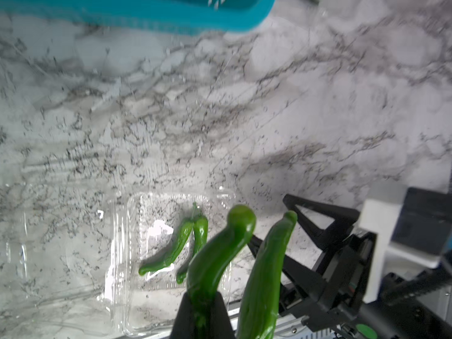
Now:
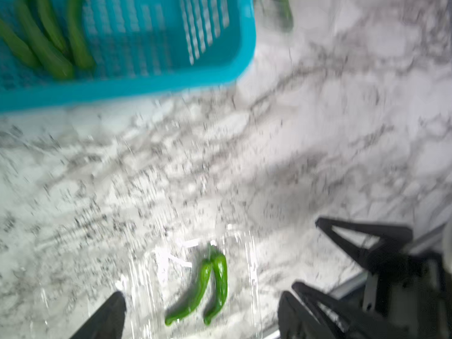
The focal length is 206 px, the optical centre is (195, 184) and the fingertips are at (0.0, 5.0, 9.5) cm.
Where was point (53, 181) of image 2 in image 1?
[50, 106]
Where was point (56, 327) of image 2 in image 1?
[32, 252]
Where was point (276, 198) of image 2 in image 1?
[268, 177]
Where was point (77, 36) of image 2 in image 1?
out of view
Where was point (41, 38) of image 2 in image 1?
out of view
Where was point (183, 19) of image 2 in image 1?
out of view
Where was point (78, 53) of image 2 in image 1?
out of view
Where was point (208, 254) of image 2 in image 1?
[191, 215]
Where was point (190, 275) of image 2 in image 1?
[170, 232]
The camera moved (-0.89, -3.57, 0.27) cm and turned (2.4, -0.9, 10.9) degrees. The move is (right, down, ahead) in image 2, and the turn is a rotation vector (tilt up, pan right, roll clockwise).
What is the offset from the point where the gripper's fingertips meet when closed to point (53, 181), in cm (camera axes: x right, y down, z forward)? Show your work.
Same point in image 1: (50, 106)
Lens distortion: small, but non-square pixels can throw off triangulation
Estimated depth ≈ 22.5 cm
Right of the camera = (x - centre x) · depth / focal length = (53 - 195) · 22.5 / 206 = -15.5 cm
Down from the camera = (y - centre y) · depth / focal length = (181 - 184) · 22.5 / 206 = -0.3 cm
From the fingertips = (right, down, depth) - fingertips = (-15.5, -0.3, 22.5) - (0.0, 5.0, 9.5) = (-15.5, -5.3, 13.0) cm
Between the fingers? no
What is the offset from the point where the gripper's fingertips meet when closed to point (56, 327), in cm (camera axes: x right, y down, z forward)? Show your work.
Same point in image 1: (32, 252)
Lens distortion: small, but non-square pixels can throw off triangulation
Estimated depth ≈ 24.4 cm
Right of the camera ≈ -16.6 cm
Down from the camera ≈ 15.9 cm
From the fingertips = (right, down, depth) - fingertips = (-16.6, 15.9, 24.4) - (0.0, 5.0, 9.5) = (-16.6, 10.9, 14.9) cm
Between the fingers? no
